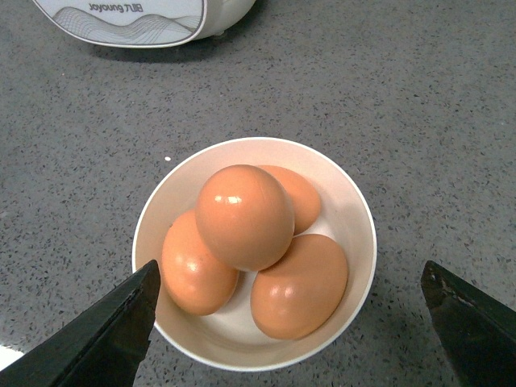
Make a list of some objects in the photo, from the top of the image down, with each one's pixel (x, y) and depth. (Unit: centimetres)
1. white Joyoung kitchen appliance: [125, 23], 25.6 cm
2. brown egg: [305, 199], 17.6 cm
3. brown egg: [244, 216], 12.5 cm
4. brown egg: [198, 283], 15.6 cm
5. brown egg: [293, 297], 14.4 cm
6. white bowl: [229, 338], 16.8 cm

